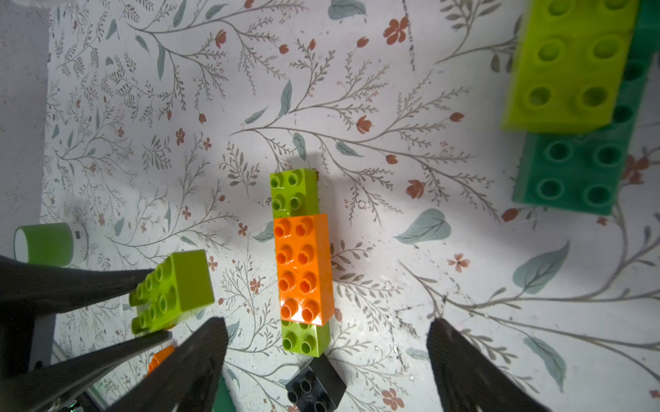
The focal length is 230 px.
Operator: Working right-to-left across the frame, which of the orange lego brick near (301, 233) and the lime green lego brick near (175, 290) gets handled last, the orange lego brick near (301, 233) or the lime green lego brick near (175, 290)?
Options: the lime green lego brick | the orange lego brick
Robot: the lime green lego brick
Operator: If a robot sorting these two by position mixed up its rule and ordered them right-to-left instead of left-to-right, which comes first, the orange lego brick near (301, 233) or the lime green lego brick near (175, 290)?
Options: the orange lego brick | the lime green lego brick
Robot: the orange lego brick
